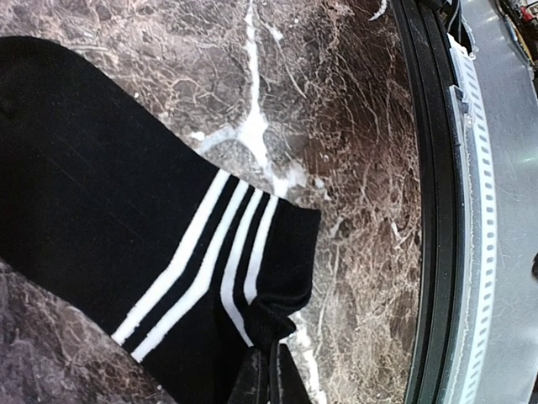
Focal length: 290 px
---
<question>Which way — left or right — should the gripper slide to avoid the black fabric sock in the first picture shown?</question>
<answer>Right.</answer>
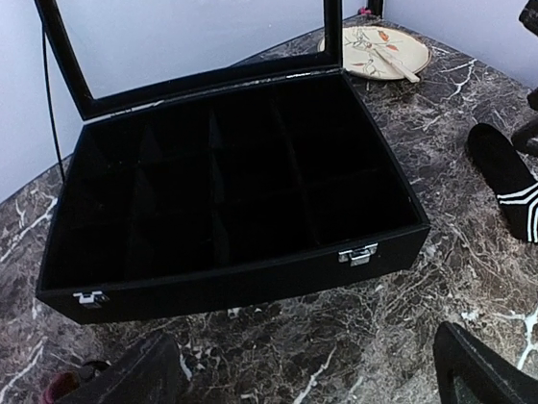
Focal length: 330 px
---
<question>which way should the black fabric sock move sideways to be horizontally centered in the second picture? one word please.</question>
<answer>Left.</answer>
